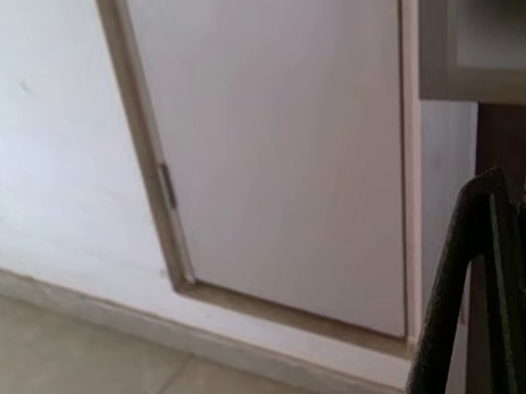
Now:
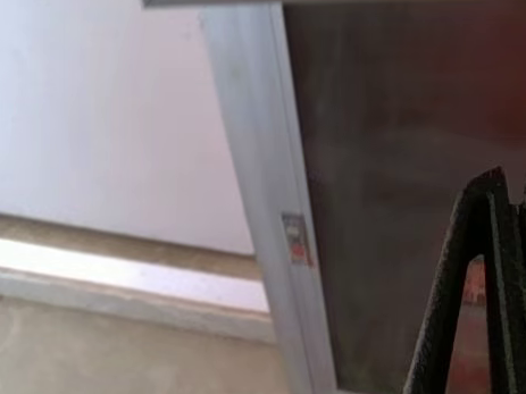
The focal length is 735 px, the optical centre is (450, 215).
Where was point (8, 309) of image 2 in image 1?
[196, 365]
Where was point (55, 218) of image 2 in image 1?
[252, 291]
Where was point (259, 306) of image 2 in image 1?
[398, 382]
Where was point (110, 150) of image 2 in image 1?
[310, 236]
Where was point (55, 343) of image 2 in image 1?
out of view
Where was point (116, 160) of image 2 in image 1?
[313, 245]
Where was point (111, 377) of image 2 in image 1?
out of view
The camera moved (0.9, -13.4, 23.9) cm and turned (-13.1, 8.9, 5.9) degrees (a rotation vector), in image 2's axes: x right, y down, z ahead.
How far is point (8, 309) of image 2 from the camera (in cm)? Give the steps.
Match in image 1: (196, 365)
Lens distortion: small
Corrected for the turn = (196, 365) rotated by (13.1, -8.9, -5.9) degrees = (77, 231)
Disparity in y = 231 - 309 = -78 px
Pixels from centre = 231 - 215 = 16 px
Depth = (focal length * move down - pixels from centre * move ahead) / disparity = (735 * (-13.4) - 16 * 23.9) / (-78) = (-9849 - 382.4) / (-78) = -10231.4 / (-78) = 131.2 cm
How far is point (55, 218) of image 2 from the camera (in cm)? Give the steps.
Match in image 1: (252, 291)
Lens distortion: small
Corrected for the turn = (252, 291) rotated by (13.1, -8.9, -5.9) degrees = (124, 149)
Disparity in x = 124 - 55 = 69 px
Pixels from centre = 124 - 450 = -326 px
Depth = (focal length * move right - pixels from centre * move ahead) / disparity = (735 * 0.9 - (-326) * 23.9) / 69 = (661.5 - (-7791.4)) / 69 = 8452.9 / 69 = 122.5 cm
